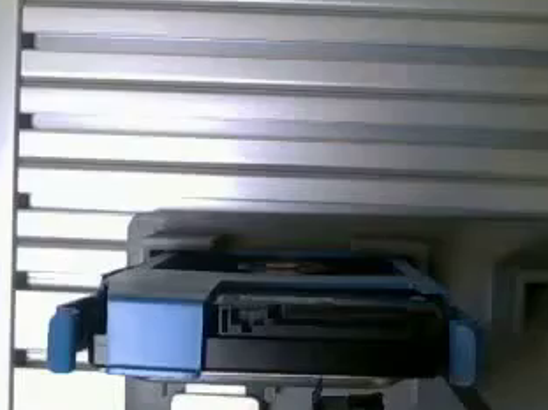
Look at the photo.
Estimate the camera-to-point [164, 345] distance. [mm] 186 millimetres.
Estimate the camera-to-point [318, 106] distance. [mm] 340 millimetres.
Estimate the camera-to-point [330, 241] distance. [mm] 340 millimetres.
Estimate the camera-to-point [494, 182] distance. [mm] 336 millimetres.
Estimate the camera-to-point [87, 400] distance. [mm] 351 millimetres.
